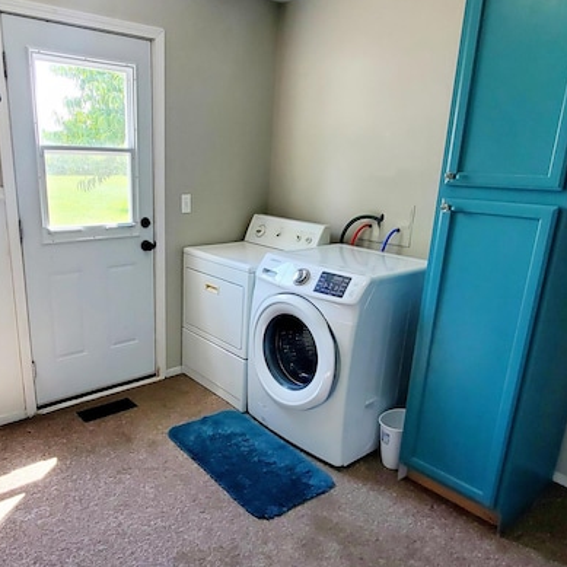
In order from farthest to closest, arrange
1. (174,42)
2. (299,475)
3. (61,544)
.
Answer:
(174,42)
(299,475)
(61,544)

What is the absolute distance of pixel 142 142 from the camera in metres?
2.60

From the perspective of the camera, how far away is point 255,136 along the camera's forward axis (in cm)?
320

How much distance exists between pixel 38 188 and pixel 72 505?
1.50 metres

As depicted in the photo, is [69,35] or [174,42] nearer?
[69,35]

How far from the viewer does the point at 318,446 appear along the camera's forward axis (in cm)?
232

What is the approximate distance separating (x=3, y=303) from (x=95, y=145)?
95 cm

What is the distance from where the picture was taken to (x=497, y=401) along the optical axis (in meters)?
1.92

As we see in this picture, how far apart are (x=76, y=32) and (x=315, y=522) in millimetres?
2501

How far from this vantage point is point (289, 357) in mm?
2473

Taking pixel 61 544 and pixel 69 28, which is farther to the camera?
pixel 69 28

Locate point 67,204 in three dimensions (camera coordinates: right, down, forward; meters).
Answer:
(-1.14, -0.41, 2.39)

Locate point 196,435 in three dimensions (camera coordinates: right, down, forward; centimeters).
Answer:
(-47, 79, 242)

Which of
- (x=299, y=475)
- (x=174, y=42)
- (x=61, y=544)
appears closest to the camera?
(x=61, y=544)

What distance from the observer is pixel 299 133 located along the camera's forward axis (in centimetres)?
316

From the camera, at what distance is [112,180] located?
2545mm

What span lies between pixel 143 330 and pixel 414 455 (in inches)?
66.0

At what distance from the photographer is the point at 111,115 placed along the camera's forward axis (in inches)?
97.2

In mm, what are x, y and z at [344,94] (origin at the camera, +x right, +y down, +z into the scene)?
(335, -1099, 2890)

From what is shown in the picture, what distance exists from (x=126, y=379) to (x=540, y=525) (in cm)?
221

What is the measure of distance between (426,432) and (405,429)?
0.31ft

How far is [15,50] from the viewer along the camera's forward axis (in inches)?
82.1
